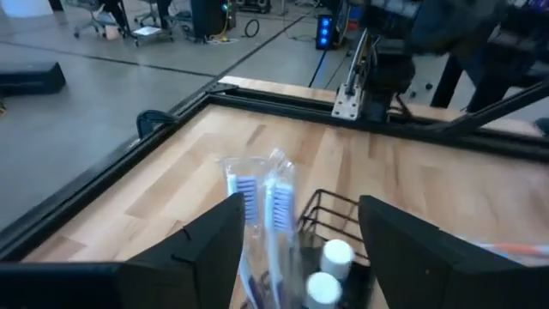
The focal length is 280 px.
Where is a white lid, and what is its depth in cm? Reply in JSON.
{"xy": [322, 284], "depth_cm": 24.4}
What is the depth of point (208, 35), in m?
3.736
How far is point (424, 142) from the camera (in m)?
0.546
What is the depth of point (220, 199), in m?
0.404
